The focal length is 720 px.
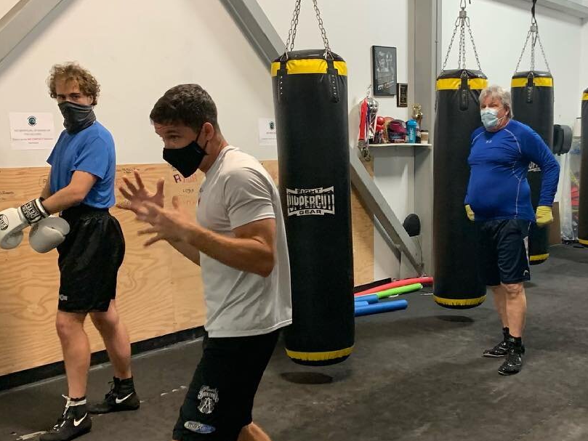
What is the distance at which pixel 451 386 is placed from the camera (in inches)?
150

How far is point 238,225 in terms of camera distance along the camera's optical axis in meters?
1.99

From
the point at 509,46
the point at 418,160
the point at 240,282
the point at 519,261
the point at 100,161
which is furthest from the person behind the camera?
the point at 509,46

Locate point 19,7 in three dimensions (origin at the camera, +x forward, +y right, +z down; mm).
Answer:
(3988, -1414, -1104)

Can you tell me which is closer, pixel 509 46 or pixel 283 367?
pixel 283 367

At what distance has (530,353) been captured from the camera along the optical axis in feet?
14.2

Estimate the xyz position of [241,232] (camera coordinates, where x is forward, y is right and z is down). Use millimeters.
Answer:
(1986, -139, 35)

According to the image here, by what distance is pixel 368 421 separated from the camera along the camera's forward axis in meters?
3.41

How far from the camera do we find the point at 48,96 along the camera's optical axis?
4.24 meters

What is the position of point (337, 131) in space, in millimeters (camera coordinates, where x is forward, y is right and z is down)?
(3990, 247, -490)

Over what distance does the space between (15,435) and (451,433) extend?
2035 millimetres

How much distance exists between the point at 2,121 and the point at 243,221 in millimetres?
2597

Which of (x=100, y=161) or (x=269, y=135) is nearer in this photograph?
(x=100, y=161)

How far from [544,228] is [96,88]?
4.90 m

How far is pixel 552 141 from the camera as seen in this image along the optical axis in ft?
21.9

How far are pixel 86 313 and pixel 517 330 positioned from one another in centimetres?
240

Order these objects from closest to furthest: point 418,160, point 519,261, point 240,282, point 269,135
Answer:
point 240,282
point 519,261
point 269,135
point 418,160

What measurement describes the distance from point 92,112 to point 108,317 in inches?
37.8

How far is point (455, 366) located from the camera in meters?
4.16

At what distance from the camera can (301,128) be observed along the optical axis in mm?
3918

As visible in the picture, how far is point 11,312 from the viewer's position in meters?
4.11

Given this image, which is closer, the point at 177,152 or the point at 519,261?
the point at 177,152

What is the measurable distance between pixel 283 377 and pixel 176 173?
159 centimetres
